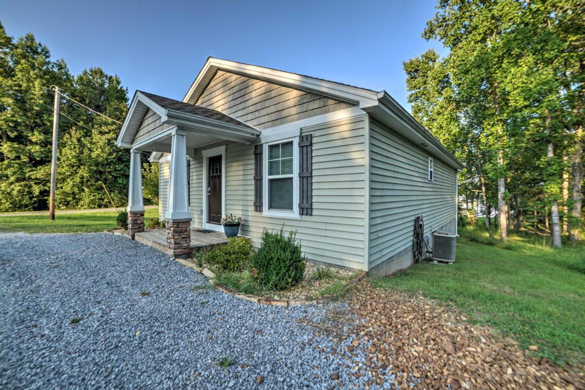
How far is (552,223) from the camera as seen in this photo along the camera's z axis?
10078mm

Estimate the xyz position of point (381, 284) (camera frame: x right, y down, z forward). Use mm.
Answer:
(1381, 1388, 3627)

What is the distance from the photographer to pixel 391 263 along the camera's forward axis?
16.6ft

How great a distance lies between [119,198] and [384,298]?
21.4m

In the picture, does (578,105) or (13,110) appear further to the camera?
(13,110)

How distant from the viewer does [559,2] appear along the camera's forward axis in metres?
8.48

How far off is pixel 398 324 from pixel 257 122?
5015 millimetres

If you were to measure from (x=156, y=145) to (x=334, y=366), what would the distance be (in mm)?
7285

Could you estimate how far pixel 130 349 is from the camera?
2.10 meters

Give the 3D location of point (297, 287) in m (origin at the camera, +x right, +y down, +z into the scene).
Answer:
(0.07, 1.38, 3.47)

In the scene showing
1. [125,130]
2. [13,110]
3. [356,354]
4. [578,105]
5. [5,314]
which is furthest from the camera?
[13,110]

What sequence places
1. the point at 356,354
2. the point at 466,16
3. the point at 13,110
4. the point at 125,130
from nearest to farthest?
1. the point at 356,354
2. the point at 125,130
3. the point at 466,16
4. the point at 13,110

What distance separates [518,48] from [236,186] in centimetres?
1235

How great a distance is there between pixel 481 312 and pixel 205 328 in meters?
3.10

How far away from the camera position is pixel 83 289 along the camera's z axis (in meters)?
3.41

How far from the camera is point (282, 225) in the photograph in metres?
5.04

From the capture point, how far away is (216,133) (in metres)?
5.30

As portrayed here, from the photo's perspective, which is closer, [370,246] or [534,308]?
[534,308]

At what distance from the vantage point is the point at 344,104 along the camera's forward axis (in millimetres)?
4266

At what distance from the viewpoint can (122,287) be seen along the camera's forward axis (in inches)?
138

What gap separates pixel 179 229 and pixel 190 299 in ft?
6.90

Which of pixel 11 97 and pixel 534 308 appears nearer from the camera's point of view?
pixel 534 308

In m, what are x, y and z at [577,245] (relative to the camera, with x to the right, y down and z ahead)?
(12.14, 2.14, 9.96)
